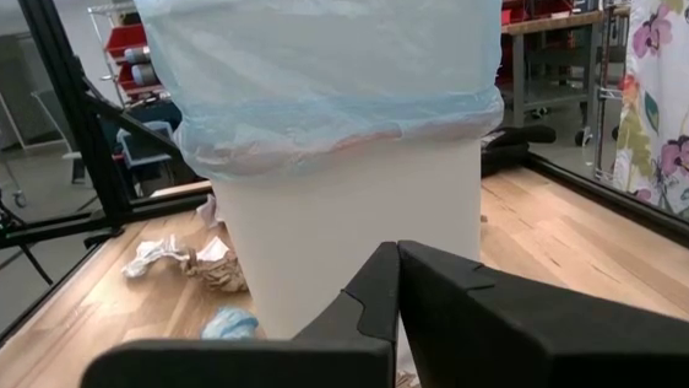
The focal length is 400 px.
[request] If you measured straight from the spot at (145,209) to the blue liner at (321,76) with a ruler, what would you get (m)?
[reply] Roughly 0.650 m
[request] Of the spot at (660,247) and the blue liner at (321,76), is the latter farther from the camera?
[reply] No
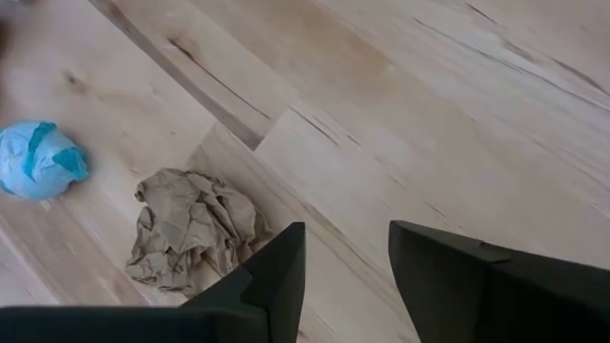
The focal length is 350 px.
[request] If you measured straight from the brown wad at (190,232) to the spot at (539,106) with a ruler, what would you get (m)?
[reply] Roughly 0.191 m
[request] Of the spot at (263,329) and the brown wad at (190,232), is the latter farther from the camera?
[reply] Yes
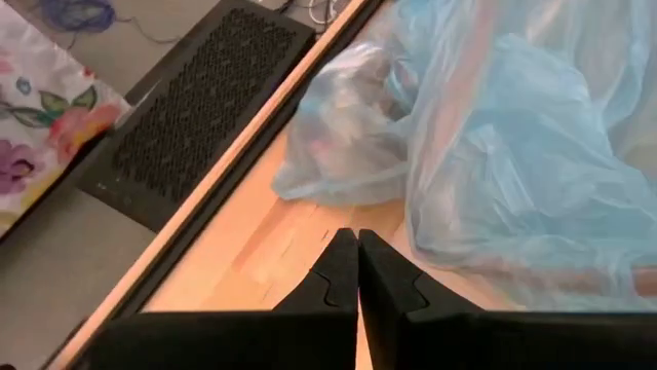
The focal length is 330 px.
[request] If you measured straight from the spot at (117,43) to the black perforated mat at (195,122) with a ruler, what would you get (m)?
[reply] Roughly 1.177 m
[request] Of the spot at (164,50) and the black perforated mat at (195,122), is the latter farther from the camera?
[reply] No
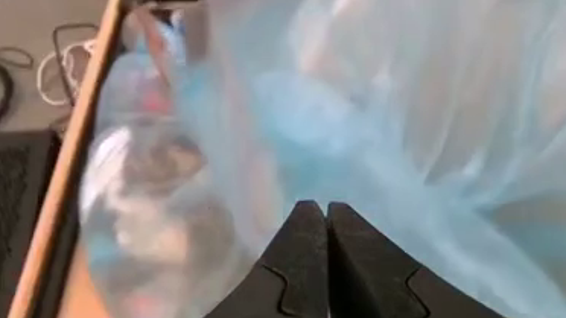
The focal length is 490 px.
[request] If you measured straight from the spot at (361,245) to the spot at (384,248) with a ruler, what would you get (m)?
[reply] Roughly 0.004 m
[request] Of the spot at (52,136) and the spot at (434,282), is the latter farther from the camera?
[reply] No
